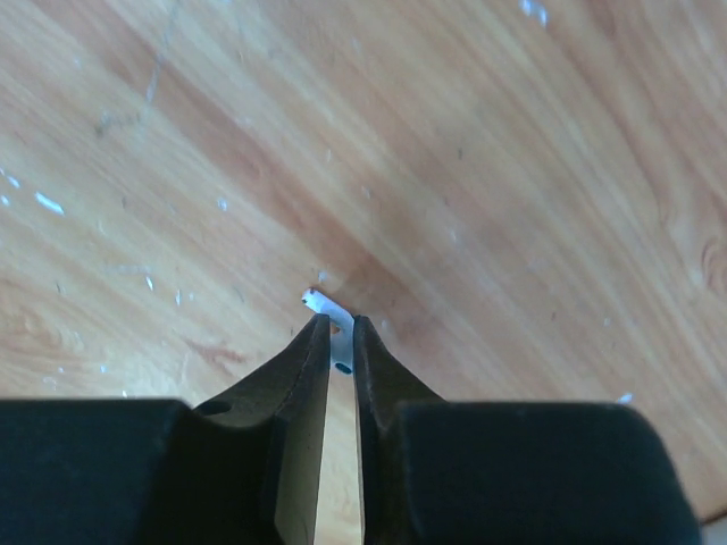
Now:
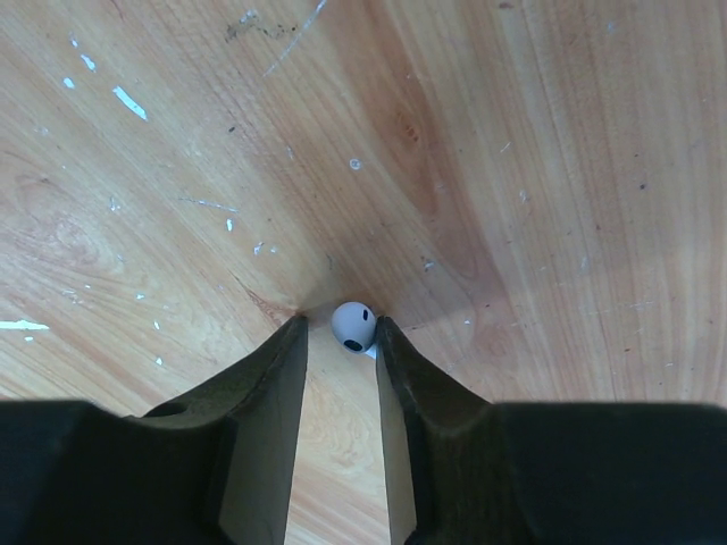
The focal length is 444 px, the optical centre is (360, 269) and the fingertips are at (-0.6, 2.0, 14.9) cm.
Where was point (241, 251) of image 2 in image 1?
[166, 304]
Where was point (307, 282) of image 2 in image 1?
[229, 319]
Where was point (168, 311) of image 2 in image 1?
[130, 378]
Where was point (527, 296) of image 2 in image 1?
[424, 284]
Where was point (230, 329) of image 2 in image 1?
[185, 384]
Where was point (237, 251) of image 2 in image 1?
[164, 304]
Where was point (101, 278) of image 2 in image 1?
[69, 358]
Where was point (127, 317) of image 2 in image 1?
[99, 391]
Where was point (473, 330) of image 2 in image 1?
[394, 332]
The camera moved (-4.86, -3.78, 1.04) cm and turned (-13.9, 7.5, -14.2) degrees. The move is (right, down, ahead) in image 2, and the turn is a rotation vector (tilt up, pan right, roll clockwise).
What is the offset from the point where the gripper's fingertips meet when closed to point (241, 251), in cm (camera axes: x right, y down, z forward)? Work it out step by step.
Match in image 1: (166, 304)
Lens distortion: small
Corrected for the turn = (166, 304) rotated by (13.9, -7.5, 14.2) degrees = (98, 134)
Disparity in x = 98 - 241 = -143 px
Pixels from centre = 98 - 360 = -262 px
Depth = (focal length * move right - pixels from centre * move ahead) / disparity = (444 * (-4.86) - (-262) * 1.04) / (-143) = (-2157.84 - (-272.48)) / (-143) = -1885.36 / (-143) = 13.2 cm
Right of the camera = (x - centre x) * depth / focal length = (241 - 360) * 13.2 / 444 = -3.5 cm
Down from the camera = (y - centre y) * depth / focal length = (251 - 269) * 13.2 / 444 = -0.5 cm
Offset = (right, down, depth) - fingertips = (-3.5, -0.5, 13.2) - (-0.6, 2.0, 14.9) = (-2.9, -2.5, -1.7) cm
Is that point where the fingertips would close? no
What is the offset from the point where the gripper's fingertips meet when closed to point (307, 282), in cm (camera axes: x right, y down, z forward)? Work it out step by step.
Match in image 1: (229, 319)
Lens distortion: small
Corrected for the turn = (229, 319) rotated by (13.9, -7.5, 14.2) degrees = (166, 168)
Disparity in x = 166 - 307 = -141 px
Pixels from centre = 166 - 360 = -194 px
Depth = (focal length * move right - pixels from centre * move ahead) / disparity = (444 * (-4.86) - (-194) * 1.04) / (-141) = (-2157.84 - (-201.76)) / (-141) = -1956.08 / (-141) = 13.9 cm
Right of the camera = (x - centre x) * depth / focal length = (307 - 360) * 13.9 / 444 = -1.7 cm
Down from the camera = (y - centre y) * depth / focal length = (282 - 269) * 13.9 / 444 = 0.4 cm
Offset = (right, down, depth) - fingertips = (-1.7, 0.4, 13.9) - (-0.6, 2.0, 14.9) = (-1.1, -1.6, -1.0) cm
Is that point where the fingertips would close? maybe
